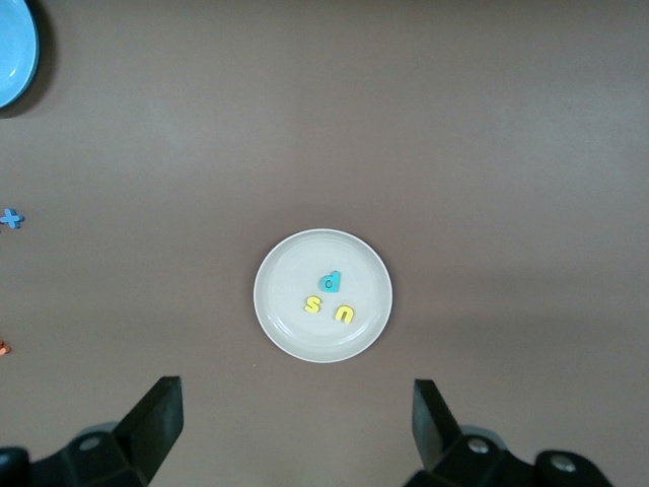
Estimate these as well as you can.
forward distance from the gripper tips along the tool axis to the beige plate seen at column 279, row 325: 41.2 cm
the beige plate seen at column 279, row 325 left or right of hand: left
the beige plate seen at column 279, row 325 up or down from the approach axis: down
